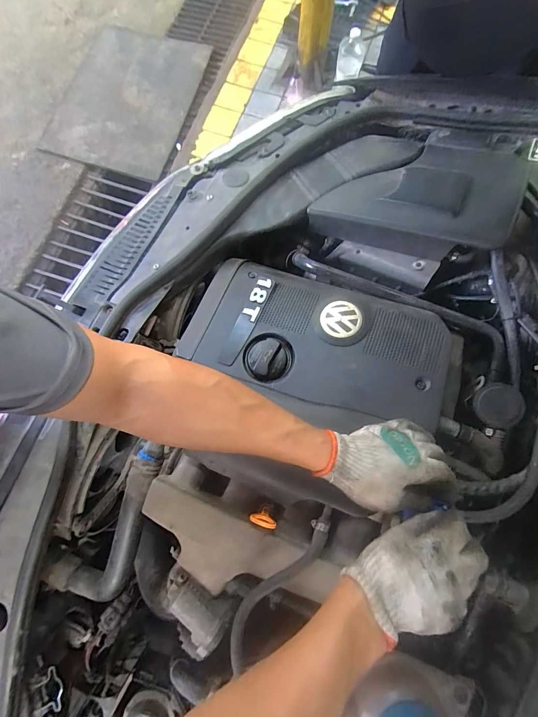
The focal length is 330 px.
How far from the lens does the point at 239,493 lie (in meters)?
0.49

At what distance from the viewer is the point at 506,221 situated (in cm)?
49.7

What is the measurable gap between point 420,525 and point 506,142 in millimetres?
676

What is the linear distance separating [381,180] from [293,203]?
159mm

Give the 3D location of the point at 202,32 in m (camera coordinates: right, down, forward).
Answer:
(-0.376, -1.845, 1.883)

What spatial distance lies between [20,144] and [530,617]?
2444 millimetres

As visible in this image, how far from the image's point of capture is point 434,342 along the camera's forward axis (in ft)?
1.67

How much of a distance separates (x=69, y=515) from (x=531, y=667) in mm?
658

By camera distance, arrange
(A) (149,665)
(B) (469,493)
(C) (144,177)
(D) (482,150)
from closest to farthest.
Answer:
(B) (469,493) → (A) (149,665) → (D) (482,150) → (C) (144,177)

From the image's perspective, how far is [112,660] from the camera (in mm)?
519

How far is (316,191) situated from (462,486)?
0.53 metres

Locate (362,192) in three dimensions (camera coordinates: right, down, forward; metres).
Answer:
(0.164, -0.291, 0.583)

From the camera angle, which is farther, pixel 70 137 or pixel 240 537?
pixel 70 137

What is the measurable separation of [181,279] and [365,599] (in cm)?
53.3

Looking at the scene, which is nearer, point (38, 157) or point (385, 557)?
point (385, 557)

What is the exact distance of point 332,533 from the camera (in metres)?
0.49

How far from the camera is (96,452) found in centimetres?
56.8

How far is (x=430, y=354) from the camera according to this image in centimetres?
50.1

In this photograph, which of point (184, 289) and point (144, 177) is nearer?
point (184, 289)

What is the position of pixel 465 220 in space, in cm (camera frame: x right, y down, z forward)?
(30.9, -21.6, 52.4)

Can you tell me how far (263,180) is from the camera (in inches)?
25.54

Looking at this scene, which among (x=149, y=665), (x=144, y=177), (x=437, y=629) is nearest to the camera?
(x=437, y=629)

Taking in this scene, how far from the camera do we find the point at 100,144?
1.64 metres
